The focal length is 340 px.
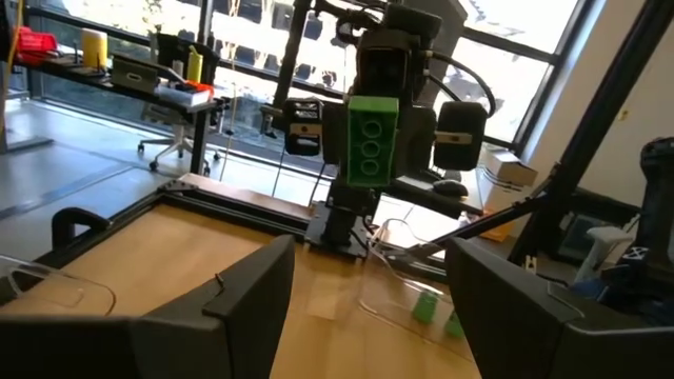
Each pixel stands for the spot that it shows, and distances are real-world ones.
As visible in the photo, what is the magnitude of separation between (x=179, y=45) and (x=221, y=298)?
2659mm

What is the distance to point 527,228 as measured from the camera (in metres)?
0.65

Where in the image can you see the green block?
(371, 137)

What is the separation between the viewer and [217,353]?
0.05m

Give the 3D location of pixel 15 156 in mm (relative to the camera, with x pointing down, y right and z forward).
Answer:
(-254, -2275, 2358)

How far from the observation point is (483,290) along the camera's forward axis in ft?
0.27

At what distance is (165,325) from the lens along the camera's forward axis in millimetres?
41

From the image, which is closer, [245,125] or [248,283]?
[248,283]

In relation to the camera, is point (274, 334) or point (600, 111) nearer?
point (274, 334)

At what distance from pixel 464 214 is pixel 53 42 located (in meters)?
2.38

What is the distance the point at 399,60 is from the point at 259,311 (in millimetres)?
289

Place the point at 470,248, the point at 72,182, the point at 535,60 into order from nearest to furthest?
the point at 470,248, the point at 72,182, the point at 535,60

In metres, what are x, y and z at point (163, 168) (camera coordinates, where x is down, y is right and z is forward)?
(-0.194, -1.449, 2.782)

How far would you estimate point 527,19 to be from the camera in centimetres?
298.8

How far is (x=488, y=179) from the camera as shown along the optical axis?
3.25 m

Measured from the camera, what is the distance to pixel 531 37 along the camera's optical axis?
3039 millimetres

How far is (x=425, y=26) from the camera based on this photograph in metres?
0.34

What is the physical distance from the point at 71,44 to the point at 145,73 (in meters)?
2.15
